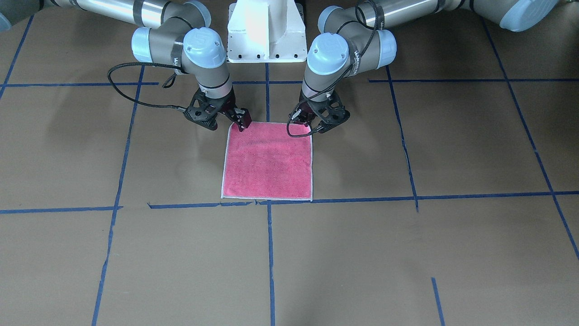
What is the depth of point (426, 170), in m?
0.891
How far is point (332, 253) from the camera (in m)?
0.786
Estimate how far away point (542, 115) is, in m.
0.989
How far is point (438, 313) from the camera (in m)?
0.736
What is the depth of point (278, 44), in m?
1.030
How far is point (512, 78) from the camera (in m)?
1.048
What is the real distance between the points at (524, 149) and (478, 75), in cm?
28.4
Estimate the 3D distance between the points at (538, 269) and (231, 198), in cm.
80.2
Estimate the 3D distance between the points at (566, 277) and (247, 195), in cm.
83.1
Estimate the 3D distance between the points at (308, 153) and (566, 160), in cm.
76.5
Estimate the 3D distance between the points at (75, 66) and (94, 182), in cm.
41.2
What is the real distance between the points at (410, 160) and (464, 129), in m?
0.218
